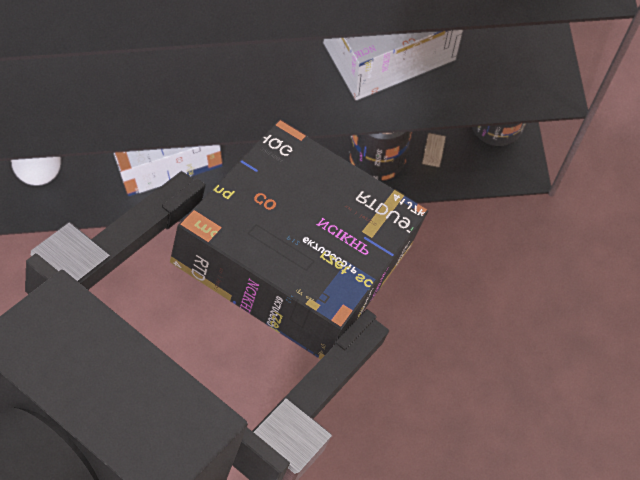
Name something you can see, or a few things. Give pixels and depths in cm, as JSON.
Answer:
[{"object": "box", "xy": [297, 238], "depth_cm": 44.8}]

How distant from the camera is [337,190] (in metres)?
0.47

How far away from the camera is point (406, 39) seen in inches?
43.72

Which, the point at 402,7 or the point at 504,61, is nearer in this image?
the point at 402,7

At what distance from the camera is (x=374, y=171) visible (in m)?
1.31

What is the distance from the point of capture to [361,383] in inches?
48.64

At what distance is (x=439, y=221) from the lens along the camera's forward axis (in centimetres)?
131.8

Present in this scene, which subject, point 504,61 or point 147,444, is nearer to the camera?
point 147,444

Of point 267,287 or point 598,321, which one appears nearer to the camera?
point 267,287

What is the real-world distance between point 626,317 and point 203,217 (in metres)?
0.93

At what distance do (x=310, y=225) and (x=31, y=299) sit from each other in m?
0.12

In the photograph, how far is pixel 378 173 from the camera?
51.56 inches

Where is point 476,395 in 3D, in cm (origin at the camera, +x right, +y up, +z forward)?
(17.7, -17.6, 123.2)

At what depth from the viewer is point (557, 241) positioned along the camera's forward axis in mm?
1310

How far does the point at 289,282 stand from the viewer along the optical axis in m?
0.43

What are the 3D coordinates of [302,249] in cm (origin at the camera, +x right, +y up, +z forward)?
(-0.7, -0.4, 44.5)

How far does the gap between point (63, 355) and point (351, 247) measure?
0.13 metres

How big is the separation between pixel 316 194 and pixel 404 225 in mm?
40
